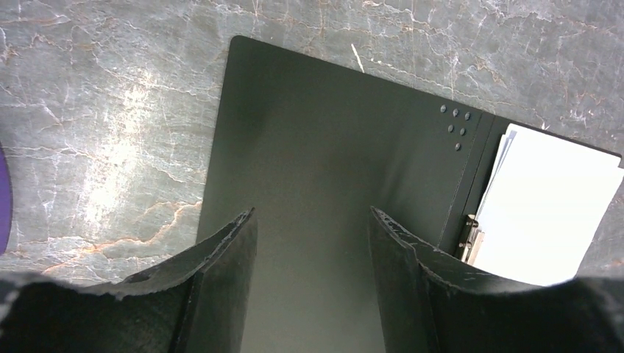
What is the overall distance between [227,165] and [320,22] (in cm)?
12.5

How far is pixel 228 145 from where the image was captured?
0.764ft

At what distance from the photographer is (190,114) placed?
21.9cm

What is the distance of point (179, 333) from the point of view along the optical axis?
64 millimetres

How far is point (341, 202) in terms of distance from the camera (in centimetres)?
27.8

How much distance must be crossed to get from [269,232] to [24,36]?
0.643 feet

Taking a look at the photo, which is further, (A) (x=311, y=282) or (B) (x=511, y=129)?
(B) (x=511, y=129)

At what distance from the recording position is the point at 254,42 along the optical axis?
0.221 m

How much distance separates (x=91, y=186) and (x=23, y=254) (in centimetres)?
6.2

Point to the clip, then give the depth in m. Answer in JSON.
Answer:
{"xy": [469, 237], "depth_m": 0.342}

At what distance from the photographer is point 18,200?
19.8cm

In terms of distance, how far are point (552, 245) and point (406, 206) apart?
0.798 feet

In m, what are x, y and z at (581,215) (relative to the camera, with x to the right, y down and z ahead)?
(0.340, 0.048, 0.406)

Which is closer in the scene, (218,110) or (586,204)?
(218,110)

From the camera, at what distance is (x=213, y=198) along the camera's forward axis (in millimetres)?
240

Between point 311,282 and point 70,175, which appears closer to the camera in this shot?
point 70,175

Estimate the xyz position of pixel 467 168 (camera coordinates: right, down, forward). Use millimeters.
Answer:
(150, -9, 318)

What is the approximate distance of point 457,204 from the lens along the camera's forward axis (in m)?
0.325
